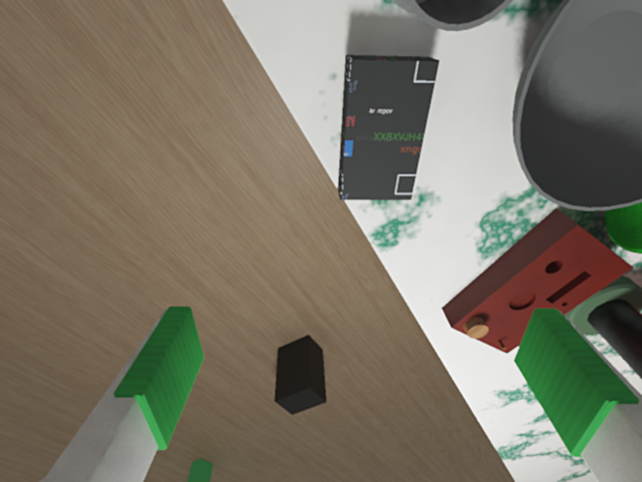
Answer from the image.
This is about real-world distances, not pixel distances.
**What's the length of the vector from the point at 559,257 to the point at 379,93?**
25 cm

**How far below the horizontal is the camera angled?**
55 degrees

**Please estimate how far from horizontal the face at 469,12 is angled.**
83 degrees

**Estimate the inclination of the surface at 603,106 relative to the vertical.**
90 degrees

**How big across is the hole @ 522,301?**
3 cm

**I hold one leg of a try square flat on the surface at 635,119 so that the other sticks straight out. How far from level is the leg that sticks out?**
53 degrees

